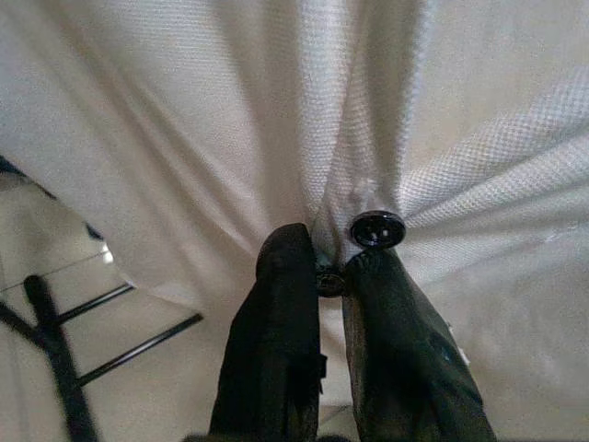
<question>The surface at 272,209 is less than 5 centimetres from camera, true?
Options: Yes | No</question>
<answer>No</answer>
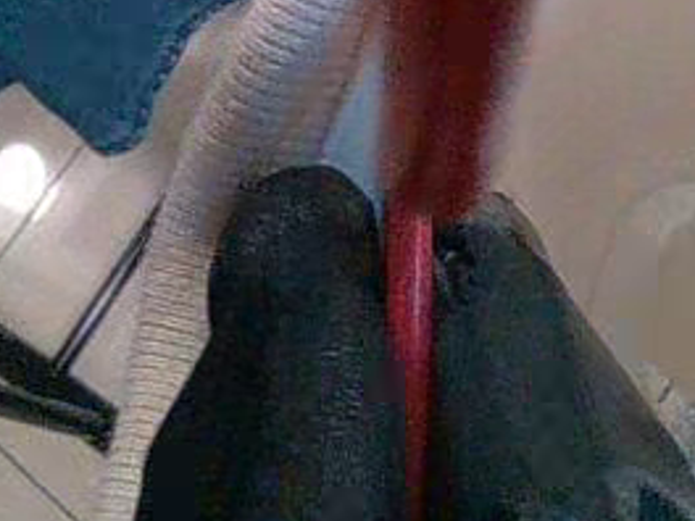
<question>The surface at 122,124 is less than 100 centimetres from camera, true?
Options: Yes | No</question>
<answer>Yes</answer>
